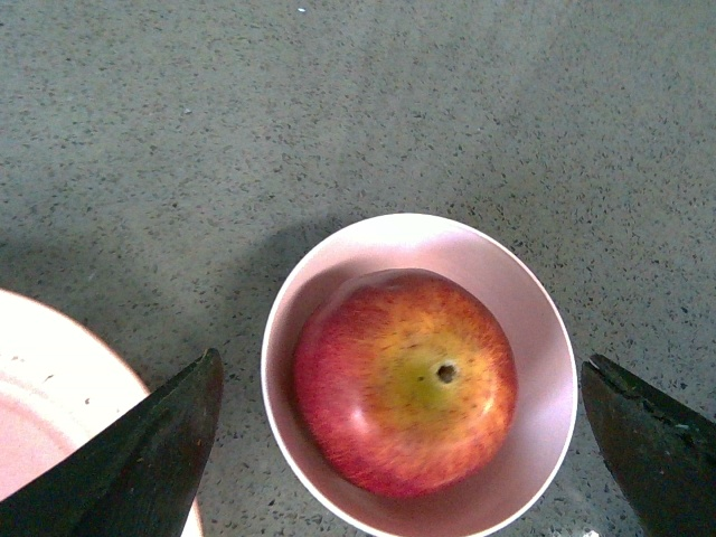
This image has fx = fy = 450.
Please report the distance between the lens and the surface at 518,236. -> The surface at 518,236 lies at roughly 24.6 centimeters from the camera.
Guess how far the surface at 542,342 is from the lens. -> Relative to the camera, the surface at 542,342 sits at a depth of 18.4 centimeters.
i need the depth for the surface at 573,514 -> The surface at 573,514 sits 19.6 centimeters from the camera.
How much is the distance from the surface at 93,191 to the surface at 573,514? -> As the crow flies, the surface at 93,191 to the surface at 573,514 is 26.8 centimeters.
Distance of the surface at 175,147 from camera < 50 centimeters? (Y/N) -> Y
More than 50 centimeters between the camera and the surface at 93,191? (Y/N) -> N
